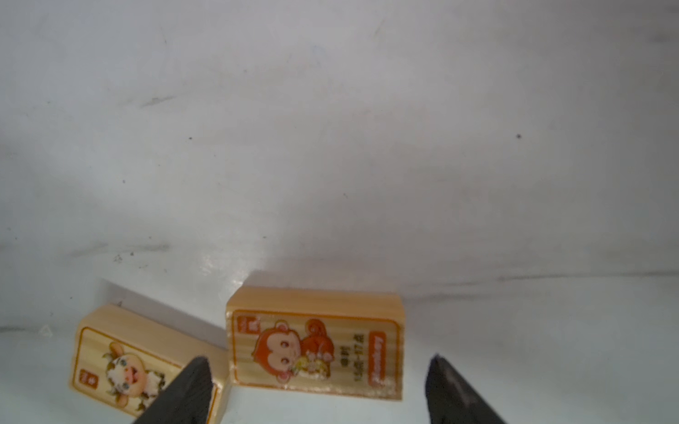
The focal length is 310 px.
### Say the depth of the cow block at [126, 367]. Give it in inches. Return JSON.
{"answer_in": 4.4}

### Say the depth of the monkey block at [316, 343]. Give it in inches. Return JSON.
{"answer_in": 4.1}

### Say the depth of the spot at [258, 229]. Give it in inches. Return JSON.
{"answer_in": 4.5}

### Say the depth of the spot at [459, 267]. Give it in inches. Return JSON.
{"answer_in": 4.4}

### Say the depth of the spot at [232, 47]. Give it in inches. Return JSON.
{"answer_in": 4.0}

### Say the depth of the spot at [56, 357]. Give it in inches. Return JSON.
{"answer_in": 5.1}

